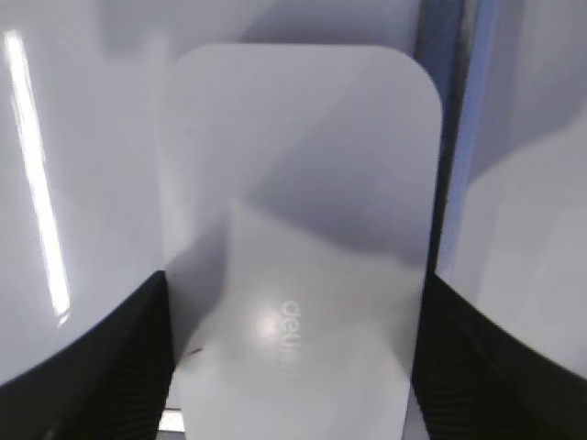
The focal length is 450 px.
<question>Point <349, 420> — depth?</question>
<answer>~11.9 cm.</answer>
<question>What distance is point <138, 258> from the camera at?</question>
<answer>~15.1 cm.</answer>
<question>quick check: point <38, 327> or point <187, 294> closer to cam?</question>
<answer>Point <187, 294>.</answer>
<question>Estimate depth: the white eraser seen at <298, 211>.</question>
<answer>~9.9 cm.</answer>
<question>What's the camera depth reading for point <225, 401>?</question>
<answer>~11.8 cm.</answer>
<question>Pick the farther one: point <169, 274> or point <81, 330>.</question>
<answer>Point <81, 330>.</answer>
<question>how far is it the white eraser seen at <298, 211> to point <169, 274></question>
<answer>~3.4 cm.</answer>
